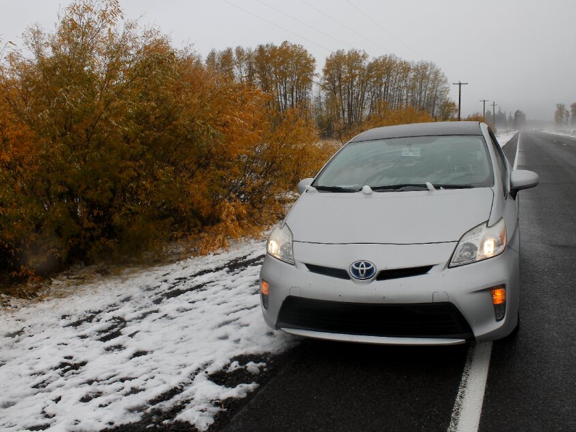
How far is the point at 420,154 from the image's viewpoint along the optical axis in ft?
13.1

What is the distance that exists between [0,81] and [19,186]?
4.00ft

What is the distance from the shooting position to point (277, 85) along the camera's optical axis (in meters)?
60.0

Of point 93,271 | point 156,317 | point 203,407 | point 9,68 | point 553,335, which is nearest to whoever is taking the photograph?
point 203,407

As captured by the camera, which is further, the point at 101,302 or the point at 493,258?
the point at 101,302

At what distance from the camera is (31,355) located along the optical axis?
137 inches

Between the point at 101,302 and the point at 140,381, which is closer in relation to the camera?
the point at 140,381

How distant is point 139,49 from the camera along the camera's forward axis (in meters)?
6.27

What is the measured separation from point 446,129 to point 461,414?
9.31 ft

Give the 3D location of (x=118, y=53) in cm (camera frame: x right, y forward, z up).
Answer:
(-209, 537, 201)

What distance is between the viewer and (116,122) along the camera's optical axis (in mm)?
4934

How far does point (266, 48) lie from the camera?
6158 cm

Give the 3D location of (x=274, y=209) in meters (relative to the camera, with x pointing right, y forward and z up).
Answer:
(-0.26, 8.22, 0.12)

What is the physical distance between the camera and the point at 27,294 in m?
5.05

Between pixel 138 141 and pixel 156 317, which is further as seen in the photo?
pixel 138 141

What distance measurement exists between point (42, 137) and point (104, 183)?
83 cm

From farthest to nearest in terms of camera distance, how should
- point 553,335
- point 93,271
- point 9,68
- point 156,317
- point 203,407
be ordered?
point 93,271 > point 9,68 > point 156,317 > point 553,335 > point 203,407

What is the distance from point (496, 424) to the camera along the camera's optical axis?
224 cm

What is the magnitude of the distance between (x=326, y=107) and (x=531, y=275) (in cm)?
5879

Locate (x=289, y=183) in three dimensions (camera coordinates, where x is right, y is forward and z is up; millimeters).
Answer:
(25, 8556, 646)

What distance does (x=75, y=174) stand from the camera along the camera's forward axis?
193 inches

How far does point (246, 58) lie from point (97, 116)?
64282 mm

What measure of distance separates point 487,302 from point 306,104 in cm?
771
